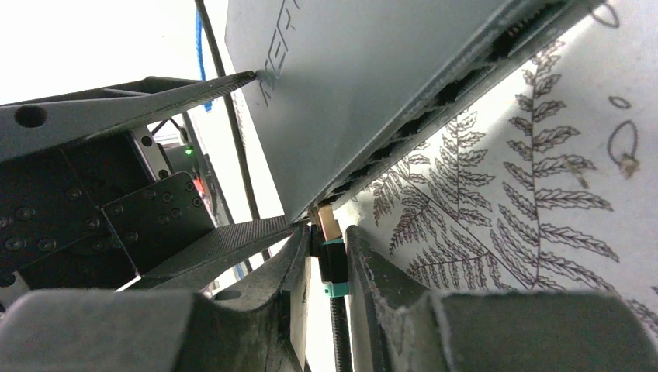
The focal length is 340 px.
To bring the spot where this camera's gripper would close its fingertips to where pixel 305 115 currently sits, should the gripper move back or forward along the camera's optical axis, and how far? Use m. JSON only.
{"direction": "back", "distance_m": 0.043}

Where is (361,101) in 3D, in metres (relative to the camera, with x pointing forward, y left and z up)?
(0.078, -0.007, 0.020)

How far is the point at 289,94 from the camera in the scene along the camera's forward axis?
112mm

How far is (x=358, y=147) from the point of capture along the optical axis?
0.085 metres

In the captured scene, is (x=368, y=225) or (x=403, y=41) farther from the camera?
(x=368, y=225)

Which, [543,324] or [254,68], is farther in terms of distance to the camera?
[254,68]

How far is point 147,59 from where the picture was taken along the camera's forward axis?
0.716m

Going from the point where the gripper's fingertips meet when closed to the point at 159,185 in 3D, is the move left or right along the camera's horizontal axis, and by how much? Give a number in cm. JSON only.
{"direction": "left", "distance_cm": 8.8}

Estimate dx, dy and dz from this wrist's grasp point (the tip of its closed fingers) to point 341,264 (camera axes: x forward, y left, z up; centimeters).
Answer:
(-1.3, -0.4, -1.2)

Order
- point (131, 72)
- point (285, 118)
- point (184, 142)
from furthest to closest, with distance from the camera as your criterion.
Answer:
point (131, 72) → point (184, 142) → point (285, 118)

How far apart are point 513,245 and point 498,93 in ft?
0.119

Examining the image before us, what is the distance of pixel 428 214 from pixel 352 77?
50 millimetres

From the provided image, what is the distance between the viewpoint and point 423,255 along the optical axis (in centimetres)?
11.2

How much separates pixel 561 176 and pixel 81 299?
0.262 ft

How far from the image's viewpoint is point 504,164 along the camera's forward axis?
7.7cm

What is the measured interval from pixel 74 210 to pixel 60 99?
0.047 meters

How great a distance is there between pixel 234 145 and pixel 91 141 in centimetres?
15.4

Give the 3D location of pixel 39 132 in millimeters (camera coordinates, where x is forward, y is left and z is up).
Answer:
(122, 108, 21)

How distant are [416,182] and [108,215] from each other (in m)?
0.136

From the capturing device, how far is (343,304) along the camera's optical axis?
135 millimetres

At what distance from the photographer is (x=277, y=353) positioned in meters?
0.072

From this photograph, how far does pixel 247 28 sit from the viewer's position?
0.129 m

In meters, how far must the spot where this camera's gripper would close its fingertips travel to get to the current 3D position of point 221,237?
0.063

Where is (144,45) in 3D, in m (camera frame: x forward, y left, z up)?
(0.690, 0.390, 0.301)

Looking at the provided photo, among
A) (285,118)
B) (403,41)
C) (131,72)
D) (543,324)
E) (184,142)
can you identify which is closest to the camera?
(543,324)

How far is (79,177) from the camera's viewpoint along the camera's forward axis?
0.488 ft

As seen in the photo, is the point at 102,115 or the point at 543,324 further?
the point at 102,115
